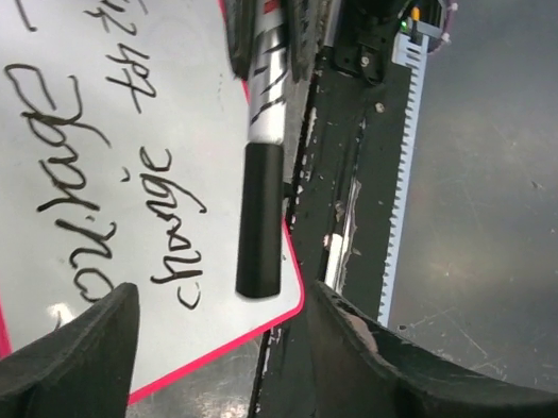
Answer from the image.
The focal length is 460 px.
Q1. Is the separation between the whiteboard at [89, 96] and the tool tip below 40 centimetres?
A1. Yes.

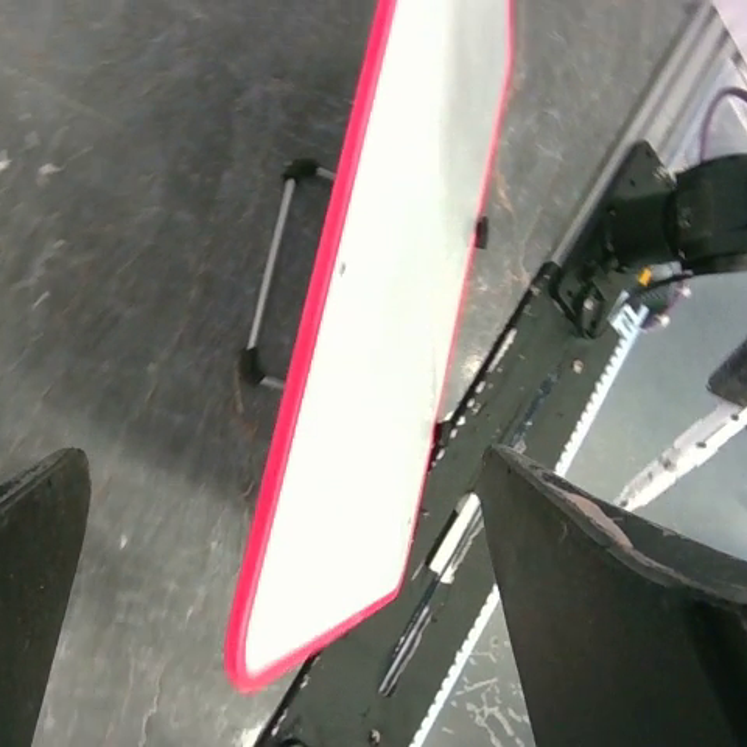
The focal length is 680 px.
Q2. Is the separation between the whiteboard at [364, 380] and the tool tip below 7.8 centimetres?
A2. No.

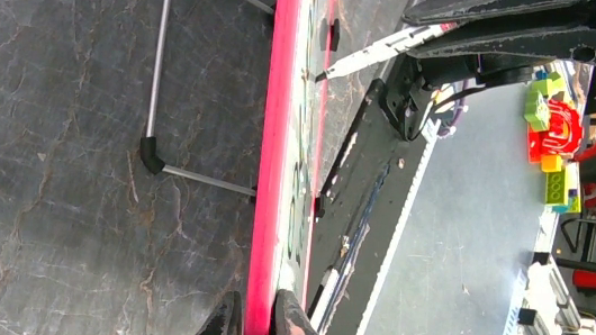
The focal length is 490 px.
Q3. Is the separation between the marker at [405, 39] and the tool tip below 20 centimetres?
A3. Yes.

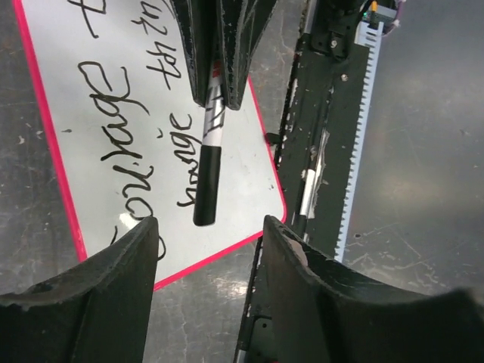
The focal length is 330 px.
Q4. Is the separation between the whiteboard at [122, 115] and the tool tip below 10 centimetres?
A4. No.

